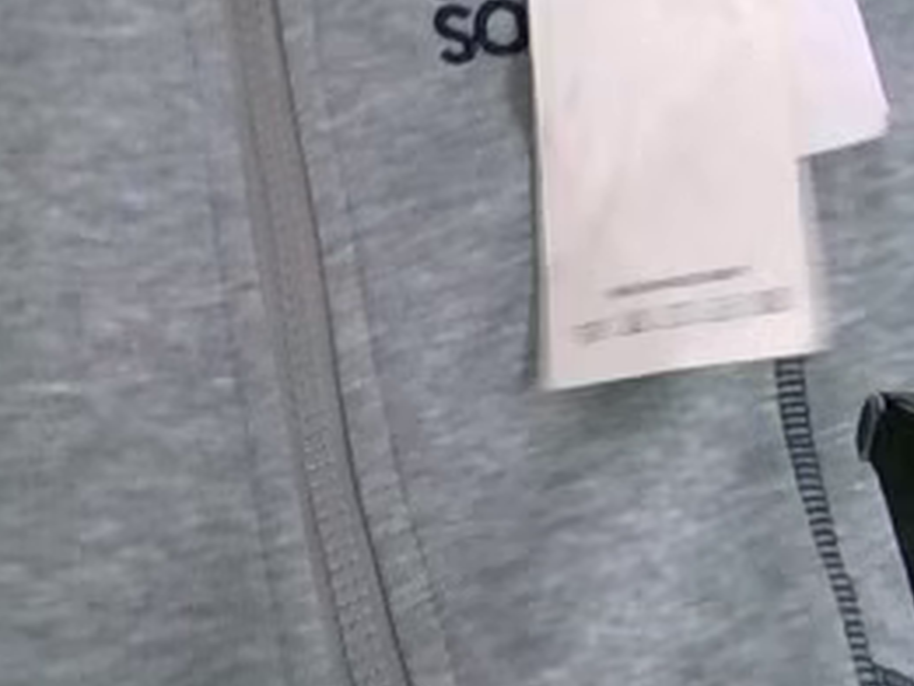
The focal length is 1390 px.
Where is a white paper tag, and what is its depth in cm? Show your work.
Position in the image: (674, 190)
Endpoints: (533, 33), (791, 12)
Apparent span = √((791 - 533)² + (33 - 12)²) = 259 px
Physical span ≈ 5.0 cm
Distance = focal length × physical span / apparent span = 1390 × 5.0 / 259 = 26.8 cm
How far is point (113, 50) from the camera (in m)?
0.247
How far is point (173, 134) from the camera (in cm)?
24.3
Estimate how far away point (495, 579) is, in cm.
21.1
